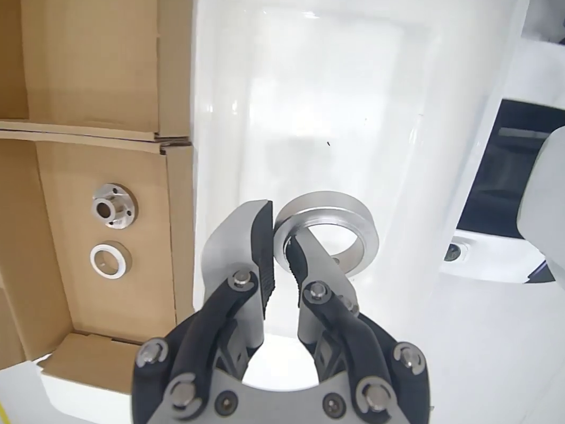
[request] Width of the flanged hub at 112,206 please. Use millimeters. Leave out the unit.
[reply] 57
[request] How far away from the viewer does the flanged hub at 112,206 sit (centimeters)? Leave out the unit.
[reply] 28.5
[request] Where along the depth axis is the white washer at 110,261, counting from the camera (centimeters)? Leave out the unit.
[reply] 33.5
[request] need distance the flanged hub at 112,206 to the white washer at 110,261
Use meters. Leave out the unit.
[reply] 0.094
